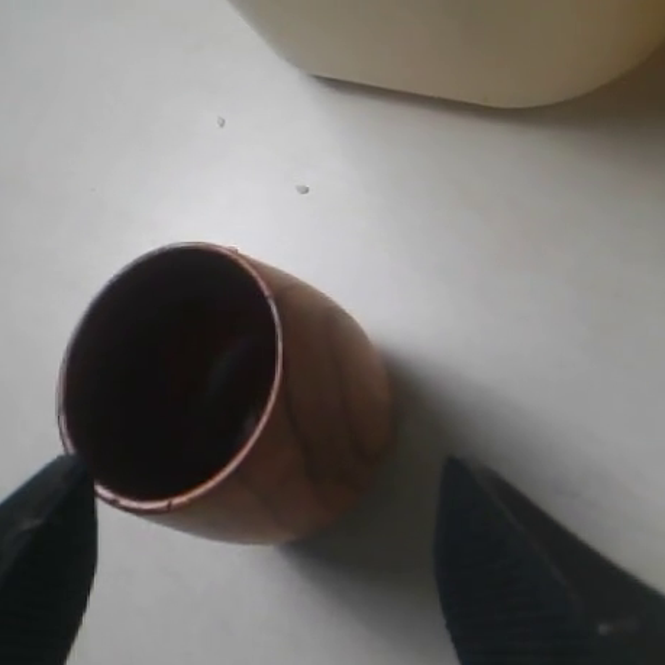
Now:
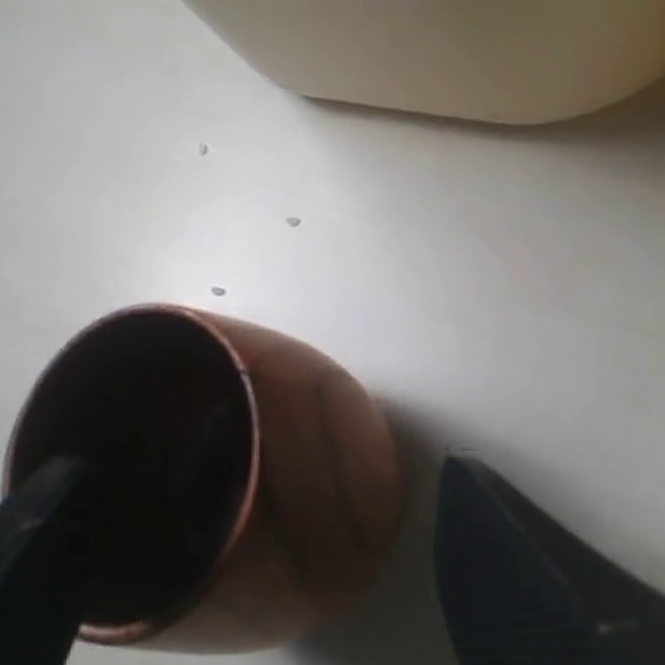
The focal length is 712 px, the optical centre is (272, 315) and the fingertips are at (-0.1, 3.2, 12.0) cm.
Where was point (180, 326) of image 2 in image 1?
[214, 261]
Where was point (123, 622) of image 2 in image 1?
[151, 498]
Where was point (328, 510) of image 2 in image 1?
[334, 418]
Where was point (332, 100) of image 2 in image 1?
[340, 80]
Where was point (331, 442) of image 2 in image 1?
[338, 363]
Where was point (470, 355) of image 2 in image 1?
[460, 311]
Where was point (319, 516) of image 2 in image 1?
[327, 422]
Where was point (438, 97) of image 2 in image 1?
[437, 80]
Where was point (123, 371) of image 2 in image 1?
[160, 304]
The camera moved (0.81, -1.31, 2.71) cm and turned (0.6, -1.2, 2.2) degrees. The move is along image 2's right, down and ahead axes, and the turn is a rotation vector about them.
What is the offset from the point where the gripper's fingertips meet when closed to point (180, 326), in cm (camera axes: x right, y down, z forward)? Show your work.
Same point in image 1: (214, 261)
Lens distortion: small
With the camera's turn undone = (214, 261) rotated by (-0.6, 1.2, -2.2) degrees = (227, 271)
Parallax in y = 271 - 326 = -55 px
Pixels from centre = 271 - 315 = -44 px
Depth = (focal length × move down - pixels from centre × move ahead) / parallax = (712 × (-1.31) - (-44) × 2.71) / (-55) = (-932.72 - (-119.24)) / (-55) = -813.48 / (-55) = 14.8 cm
Right of the camera = (x - centre x) × depth / focal length = (180 - 272) × 14.8 / 712 = -1.9 cm
Down from the camera = (y - centre y) × depth / focal length = (326 - 315) × 14.8 / 712 = 0.2 cm
Offset = (right, down, depth) - fingertips = (-1.9, 0.2, 14.8) - (-0.1, 3.2, 12.0) = (-1.8, -3.0, 2.8) cm
Between the fingers? no
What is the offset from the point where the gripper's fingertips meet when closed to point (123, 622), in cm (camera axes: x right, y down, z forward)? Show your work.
Same point in image 1: (151, 498)
Lens distortion: small
With the camera's turn undone = (151, 498) rotated by (-0.6, 1.2, -2.2) degrees = (173, 510)
Parallax in y = 510 - 622 = -112 px
Pixels from centre = 510 - 315 = 195 px
Depth = (focal length × move down - pixels from centre × move ahead) / parallax = (712 × (-1.31) - 195 × 2.71) / (-112) = (-932.72 - 528.45) / (-112) = -1461.17 / (-112) = 13.0 cm
Right of the camera = (x - centre x) × depth / focal length = (123 - 272) × 13.0 / 712 = -2.7 cm
Down from the camera = (y - centre y) × depth / focal length = (622 - 315) × 13.0 / 712 = 5.6 cm
Offset = (right, down, depth) - fingertips = (-2.7, 5.6, 13.0) - (-0.1, 3.2, 12.0) = (-2.6, 2.4, 1.0) cm
Between the fingers? no
